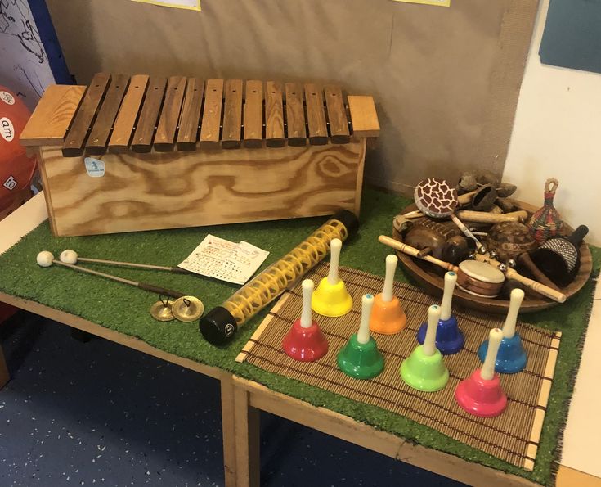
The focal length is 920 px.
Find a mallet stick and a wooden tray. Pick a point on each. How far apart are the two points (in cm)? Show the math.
Mallet stick: pixel (144, 286), depth ≈ 172.0 cm
Wooden tray: pixel (491, 304), depth ≈ 159.4 cm
Gap across the image ≈ 61.9 cm
Depth gap = 172.0 − 159.4 = 12.6 cm
Straight-line distance = √(gap across the image² + depth gap²) = √(61.9² + 12.6²) = 63.2 cm
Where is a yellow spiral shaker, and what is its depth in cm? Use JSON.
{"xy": [274, 280], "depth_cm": 169.3}
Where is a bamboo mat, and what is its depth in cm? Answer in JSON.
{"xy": [398, 347], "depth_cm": 159.8}
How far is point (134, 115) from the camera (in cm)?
176.1
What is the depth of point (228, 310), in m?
1.61
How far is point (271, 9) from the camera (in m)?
1.86
